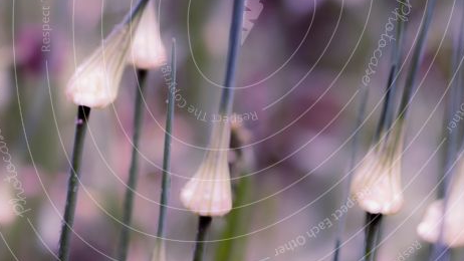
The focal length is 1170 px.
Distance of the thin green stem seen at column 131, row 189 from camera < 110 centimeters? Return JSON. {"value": true}
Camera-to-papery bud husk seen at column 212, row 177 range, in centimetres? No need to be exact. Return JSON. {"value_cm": 46}
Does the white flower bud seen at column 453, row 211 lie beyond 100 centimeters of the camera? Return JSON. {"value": false}
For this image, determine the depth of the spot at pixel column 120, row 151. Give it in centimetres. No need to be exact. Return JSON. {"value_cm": 50}
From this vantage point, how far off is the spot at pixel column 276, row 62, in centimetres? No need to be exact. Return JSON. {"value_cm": 52}
